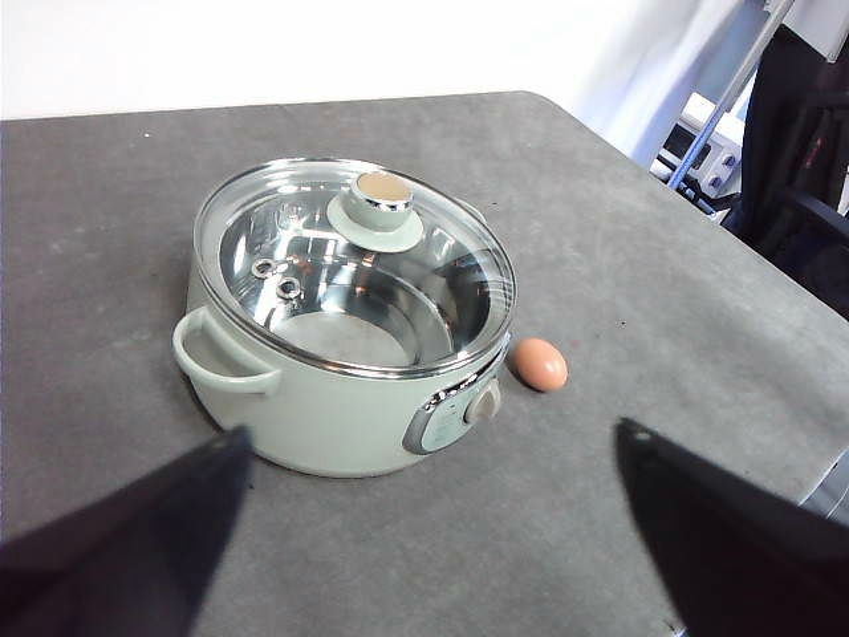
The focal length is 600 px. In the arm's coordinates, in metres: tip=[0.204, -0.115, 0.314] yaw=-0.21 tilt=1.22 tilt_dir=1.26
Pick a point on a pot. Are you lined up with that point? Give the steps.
Pot: at (342, 332)
Where the gripper would land if lowered vertically: below the image
Gap right in the image ≈ -0.013 m
Gap up in the image ≈ 0.320 m
Image right, in the arm's axes = (cos(yaw), sin(yaw)) = (cos(-0.21), sin(-0.21)) = (0.978, -0.208)
Image up, in the arm's axes = (-sin(yaw), cos(yaw)) = (0.208, 0.978)
Move = gap right · image right + gap up · image up = -0.013 · (0.978, -0.208) + 0.320 · (0.208, 0.978) = (0.054, 0.316) m
Target = tip + move = (0.204, -0.115) + (0.054, 0.316) = (0.258, 0.201) m
Distance to move = √(0.054² + 0.316²) = 0.321 m
Lined up (within 0.02 m)? 0.321 ≥ 0.02, so no
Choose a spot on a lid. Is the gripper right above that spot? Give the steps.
Lid: at (364, 272)
Where the gripper would land if lowered vertically: below the image
Gap right in the image ≈ -0.004 m
Gap up in the image ≈ 0.364 m
Image right, in the arm's axes = (cos(yaw), sin(yaw)) = (cos(-0.21), sin(-0.21)) = (0.978, -0.208)
Image up, in the arm's axes = (-sin(yaw), cos(yaw)) = (0.208, 0.978)
Move = gap right · image right + gap up · image up = -0.004 · (0.978, -0.208) + 0.364 · (0.208, 0.978) = (0.072, 0.357) m
Target = tip + move = (0.204, -0.115) + (0.072, 0.357) = (0.276, 0.242) m
Distance to move = √(0.072² + 0.357²) = 0.364 m
Lined up (within 0.02 m)? 0.364 ≥ 0.02, so no
